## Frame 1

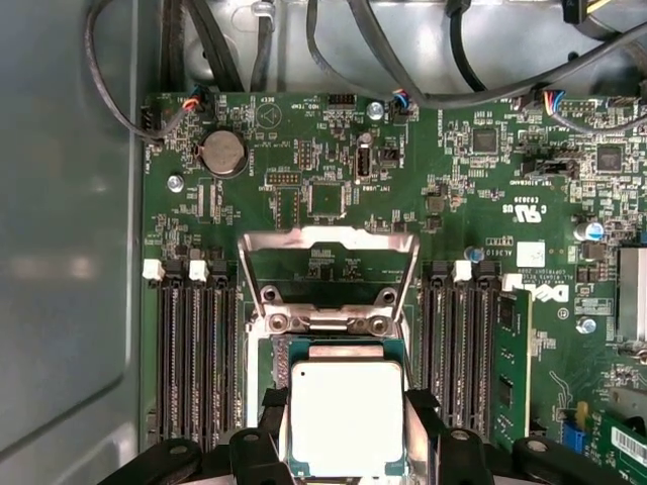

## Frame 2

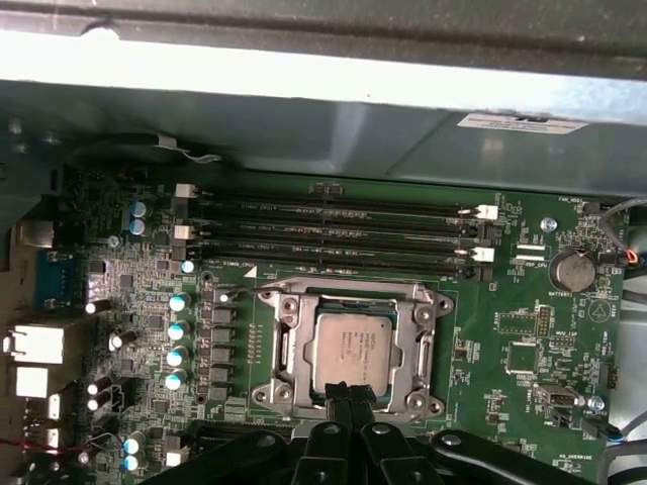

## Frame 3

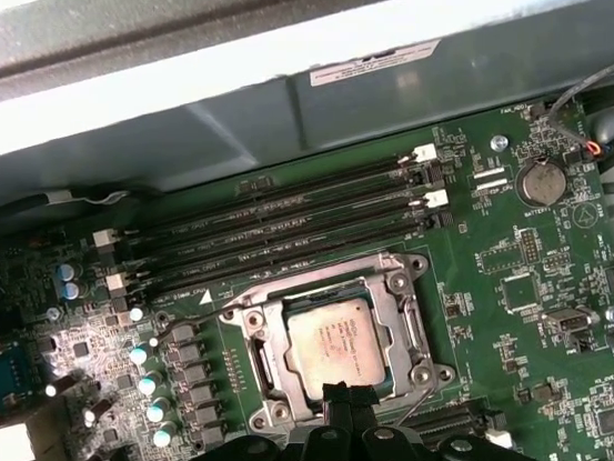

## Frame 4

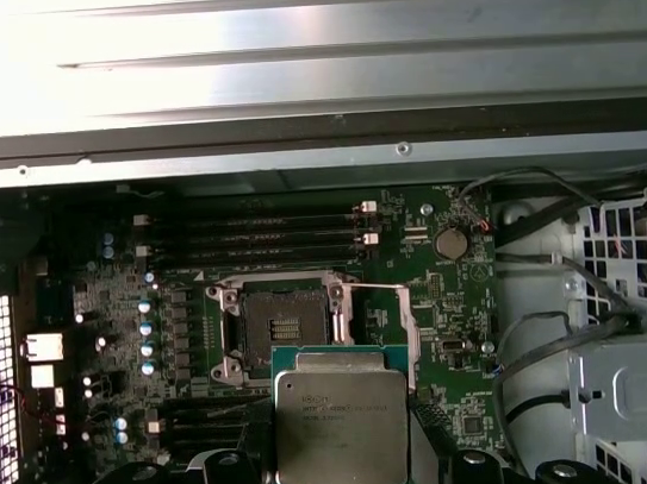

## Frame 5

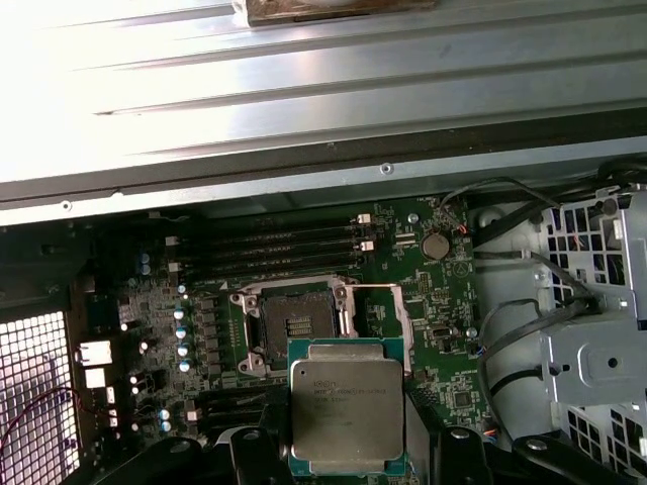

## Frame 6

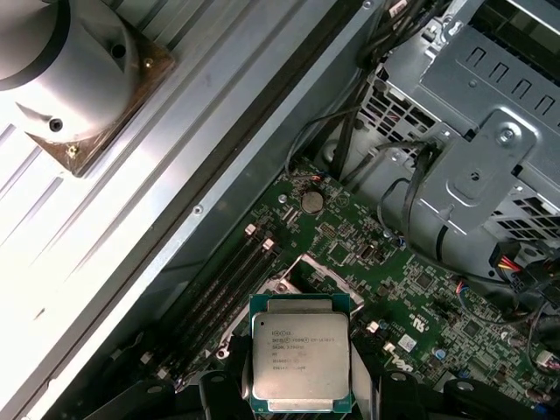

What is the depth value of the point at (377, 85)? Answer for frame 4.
32.3cm

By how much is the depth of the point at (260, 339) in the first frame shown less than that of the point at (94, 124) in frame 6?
14.2cm

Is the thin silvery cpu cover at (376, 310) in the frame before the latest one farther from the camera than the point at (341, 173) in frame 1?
yes

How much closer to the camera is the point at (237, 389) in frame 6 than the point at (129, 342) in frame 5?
21.4cm

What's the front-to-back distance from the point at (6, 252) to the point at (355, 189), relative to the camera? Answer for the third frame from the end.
6.4cm

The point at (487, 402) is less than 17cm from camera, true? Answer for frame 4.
no

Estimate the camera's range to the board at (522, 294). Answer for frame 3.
20.9cm

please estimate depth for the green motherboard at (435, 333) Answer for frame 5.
31.2cm

